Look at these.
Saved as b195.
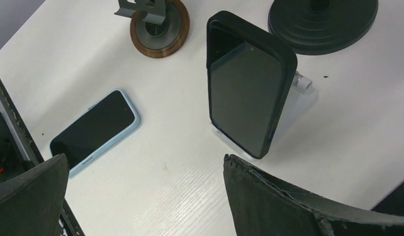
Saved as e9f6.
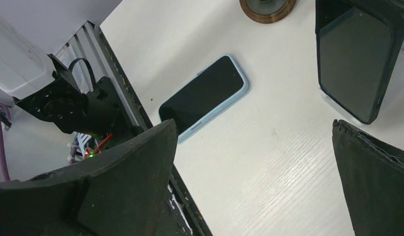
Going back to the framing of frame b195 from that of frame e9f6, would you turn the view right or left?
right
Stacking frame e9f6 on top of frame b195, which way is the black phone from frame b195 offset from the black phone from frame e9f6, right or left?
left
